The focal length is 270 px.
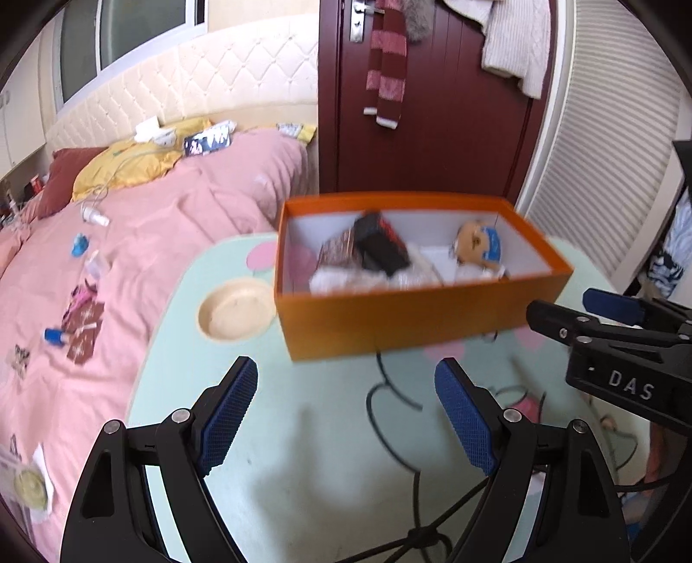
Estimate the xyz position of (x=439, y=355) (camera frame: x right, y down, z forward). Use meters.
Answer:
(0.073, 0.050, 0.190)

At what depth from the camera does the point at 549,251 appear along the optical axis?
195 mm

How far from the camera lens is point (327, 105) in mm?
717

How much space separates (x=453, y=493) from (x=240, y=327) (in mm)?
210

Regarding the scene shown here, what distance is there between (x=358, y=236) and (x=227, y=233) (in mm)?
268

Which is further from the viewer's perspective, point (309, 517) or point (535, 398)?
point (535, 398)

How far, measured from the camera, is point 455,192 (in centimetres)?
91.1

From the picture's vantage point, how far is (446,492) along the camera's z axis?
11.8 cm

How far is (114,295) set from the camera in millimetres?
283

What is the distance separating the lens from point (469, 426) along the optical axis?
0.07 metres

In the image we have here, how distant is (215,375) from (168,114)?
1.10 metres

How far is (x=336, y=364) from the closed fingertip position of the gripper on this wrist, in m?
0.06

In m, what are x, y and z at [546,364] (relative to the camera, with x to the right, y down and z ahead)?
(0.178, 0.065, 0.177)

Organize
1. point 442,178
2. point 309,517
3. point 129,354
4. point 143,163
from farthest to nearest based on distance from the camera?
point 442,178, point 143,163, point 129,354, point 309,517

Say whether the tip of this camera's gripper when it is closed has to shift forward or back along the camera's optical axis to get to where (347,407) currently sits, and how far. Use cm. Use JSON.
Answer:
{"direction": "forward", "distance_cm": 3.2}

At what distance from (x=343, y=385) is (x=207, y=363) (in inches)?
4.17

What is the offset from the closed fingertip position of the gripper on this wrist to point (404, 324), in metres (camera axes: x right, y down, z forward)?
(0.039, -0.013, 0.038)

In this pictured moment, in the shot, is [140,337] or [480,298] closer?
[480,298]

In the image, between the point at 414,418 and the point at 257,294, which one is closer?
the point at 414,418

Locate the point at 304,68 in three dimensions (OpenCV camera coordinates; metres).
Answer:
(-0.126, -0.710, 0.627)

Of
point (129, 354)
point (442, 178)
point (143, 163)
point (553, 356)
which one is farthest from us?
point (442, 178)

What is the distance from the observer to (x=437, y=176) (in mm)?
873

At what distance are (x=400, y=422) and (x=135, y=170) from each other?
89.0 cm

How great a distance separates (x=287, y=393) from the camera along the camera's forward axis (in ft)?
0.56

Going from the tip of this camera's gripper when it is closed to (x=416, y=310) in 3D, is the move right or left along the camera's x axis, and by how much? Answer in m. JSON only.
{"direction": "right", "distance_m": 0.045}

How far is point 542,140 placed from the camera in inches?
25.37

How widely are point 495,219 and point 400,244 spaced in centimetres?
13.0
